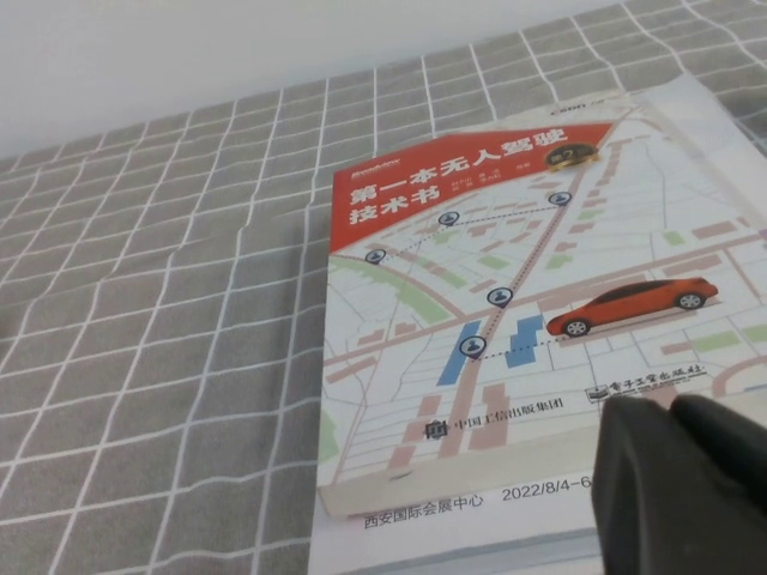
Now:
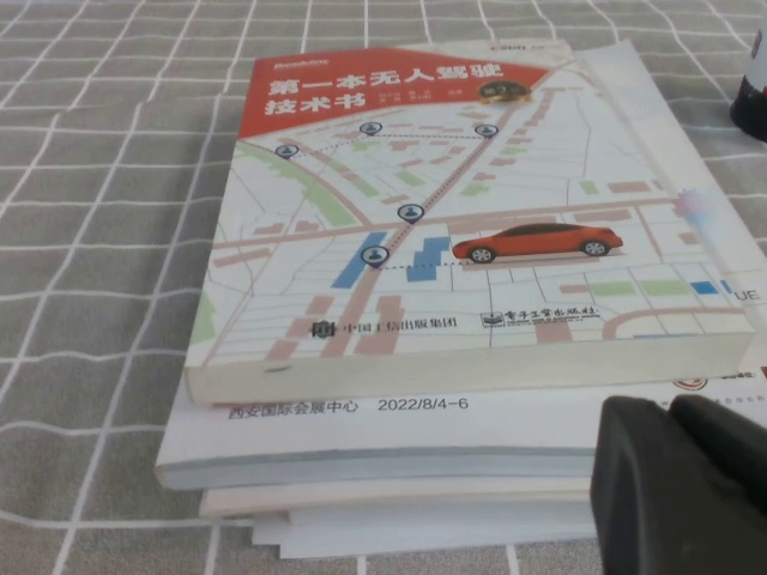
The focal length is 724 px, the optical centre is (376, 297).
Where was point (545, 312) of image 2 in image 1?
[650, 377]
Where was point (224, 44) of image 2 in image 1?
[305, 156]
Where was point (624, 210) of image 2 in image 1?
[714, 255]
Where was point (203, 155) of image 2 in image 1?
[302, 266]
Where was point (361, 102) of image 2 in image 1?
[435, 194]
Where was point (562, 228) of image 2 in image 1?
[653, 285]
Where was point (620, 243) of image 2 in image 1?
[715, 291]
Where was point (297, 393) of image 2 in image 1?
[423, 495]
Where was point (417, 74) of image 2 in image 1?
[484, 156]
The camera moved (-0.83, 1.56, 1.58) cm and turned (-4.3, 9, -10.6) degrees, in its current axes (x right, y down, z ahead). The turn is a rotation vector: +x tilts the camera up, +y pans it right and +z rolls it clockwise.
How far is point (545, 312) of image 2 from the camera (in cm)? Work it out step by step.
Match in image 1: (650, 377)
Lens distortion: small
Corrected for the turn = (650, 377) rotated by (4.3, -9, 10.6) degrees = (512, 357)
Shift in y = 357 − 312 = 45 px
Pixels from centre = 357 − 297 = 60 px
Depth = (focal length × move down − pixels from centre × move ahead) ÷ shift = (724 × 1.56 − 60 × 1.58) ÷ 45 = (1129.44 − 94.8) ÷ 45 = 1034.64 ÷ 45 = 23.0 cm
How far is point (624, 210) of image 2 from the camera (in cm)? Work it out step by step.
Match in image 1: (714, 255)
Lens distortion: small
Corrected for the turn = (714, 255) rotated by (4.3, -9, 10.6) degrees = (592, 254)
Shift in y = 254 − 210 = 44 px
Pixels from centre = 254 − 297 = -43 px
Depth = (focal length × move down − pixels from centre × move ahead) ÷ shift = (724 × 1.56 − (-43) × 1.58) ÷ 44 = (1129.44 − (-67.94)) ÷ 44 = 1197.38 ÷ 44 = 27.2 cm
